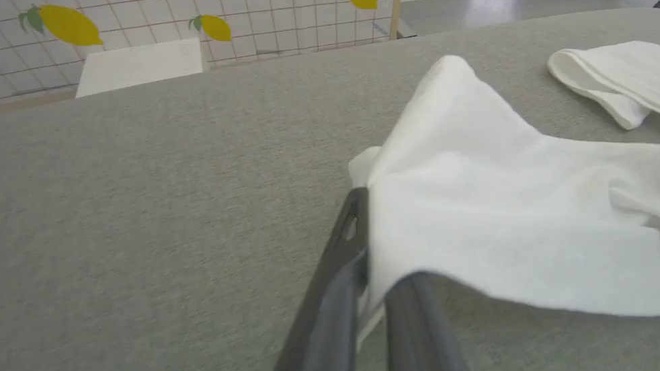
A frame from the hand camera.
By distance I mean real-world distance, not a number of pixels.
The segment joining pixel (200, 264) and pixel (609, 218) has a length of 22.4cm.
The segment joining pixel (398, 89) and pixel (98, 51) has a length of 70.4cm.
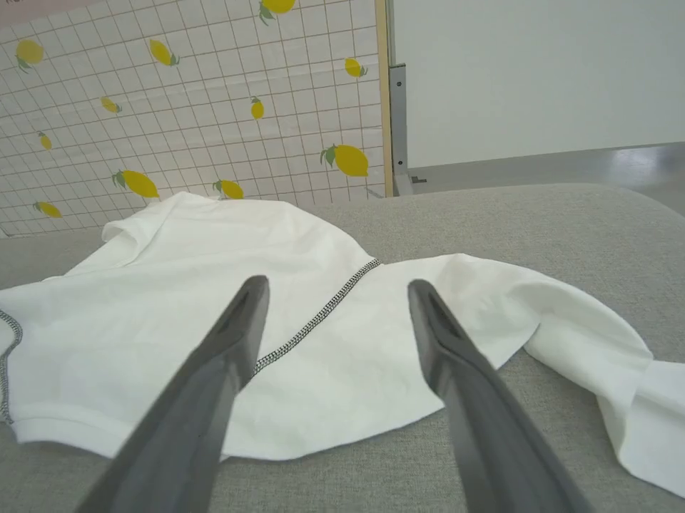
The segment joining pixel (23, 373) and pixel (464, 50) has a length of 102.7cm.
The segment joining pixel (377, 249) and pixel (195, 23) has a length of 68.8cm.
